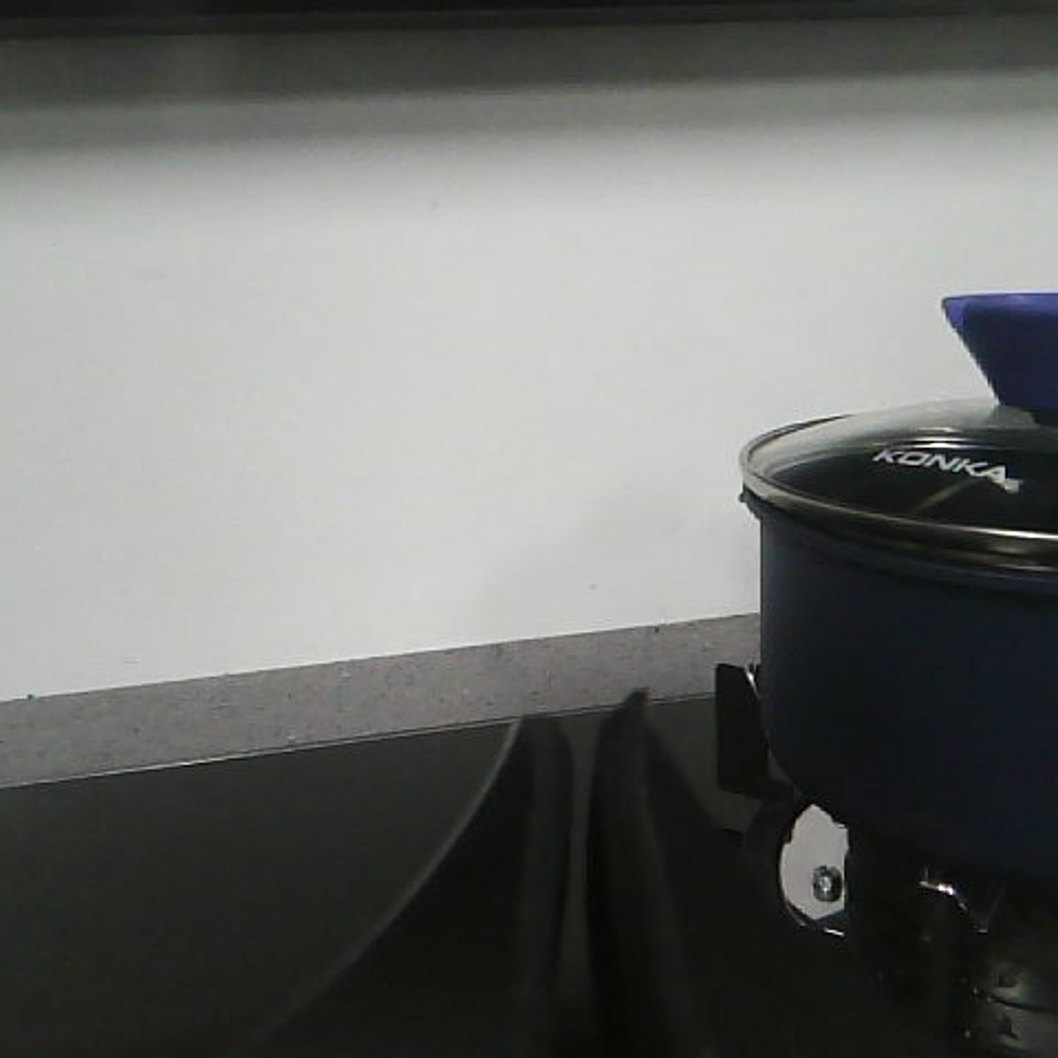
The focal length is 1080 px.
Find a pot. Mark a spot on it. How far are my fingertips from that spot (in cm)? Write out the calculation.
Where the fingertips would meet: pixel (579, 794), depth ~ 11.6 cm
Pot: pixel (1026, 649), depth ~ 24.3 cm
Forward = object depth - fingertip depth = 24.3 - 11.6 = 12.7 cm
Right of the fingertips ~ 9.9 cm
Down from the fingertips ~ 0.3 cm
Total distance = sqrt(forward**2 + right**2 + down**2) = sqrt(12.7**2 + 9.9**2 + 0.3**2) = 16.1 cm
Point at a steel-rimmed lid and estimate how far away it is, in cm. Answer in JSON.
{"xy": [1010, 508], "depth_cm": 24.8}
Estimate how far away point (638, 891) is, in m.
0.079
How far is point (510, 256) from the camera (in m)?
0.525
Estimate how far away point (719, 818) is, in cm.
41.4
